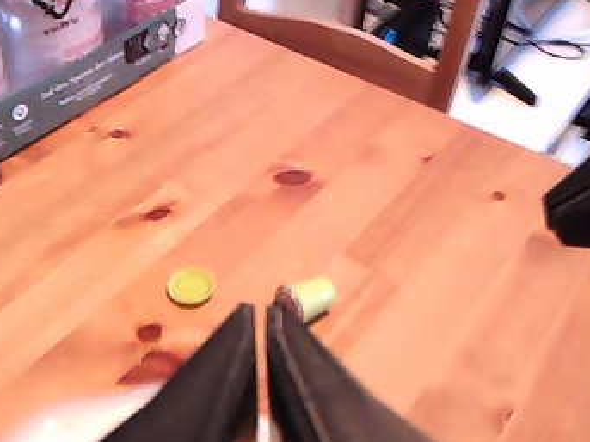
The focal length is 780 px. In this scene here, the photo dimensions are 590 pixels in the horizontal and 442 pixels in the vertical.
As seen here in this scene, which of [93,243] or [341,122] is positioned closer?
[93,243]

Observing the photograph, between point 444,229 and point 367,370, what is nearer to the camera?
point 367,370

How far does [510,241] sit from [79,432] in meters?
0.320

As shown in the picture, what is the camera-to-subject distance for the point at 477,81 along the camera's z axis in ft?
4.610

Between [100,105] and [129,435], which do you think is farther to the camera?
[100,105]

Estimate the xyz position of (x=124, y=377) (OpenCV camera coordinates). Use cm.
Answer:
(-9.9, 9.1, 45.4)

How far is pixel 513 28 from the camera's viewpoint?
1.564 m

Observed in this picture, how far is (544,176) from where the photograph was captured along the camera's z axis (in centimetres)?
62.8

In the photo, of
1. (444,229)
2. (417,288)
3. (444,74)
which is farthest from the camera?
(444,74)

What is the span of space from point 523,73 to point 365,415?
1.434 meters

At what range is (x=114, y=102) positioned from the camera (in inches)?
25.75

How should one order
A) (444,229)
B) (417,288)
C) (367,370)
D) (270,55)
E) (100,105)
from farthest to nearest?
(270,55), (100,105), (444,229), (417,288), (367,370)

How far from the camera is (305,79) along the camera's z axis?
0.704 metres

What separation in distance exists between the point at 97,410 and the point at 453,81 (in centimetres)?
66.2

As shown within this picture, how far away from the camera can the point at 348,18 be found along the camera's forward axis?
4.302ft

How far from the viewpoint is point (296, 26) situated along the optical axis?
1014mm

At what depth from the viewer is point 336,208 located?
1.893ft

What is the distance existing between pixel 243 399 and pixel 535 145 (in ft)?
4.051

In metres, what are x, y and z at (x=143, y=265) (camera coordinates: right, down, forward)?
(-0.101, 0.030, 0.519)

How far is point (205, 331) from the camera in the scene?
483 mm

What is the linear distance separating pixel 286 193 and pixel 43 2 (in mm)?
229

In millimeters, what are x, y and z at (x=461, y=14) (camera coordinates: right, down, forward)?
(195, -243, 912)
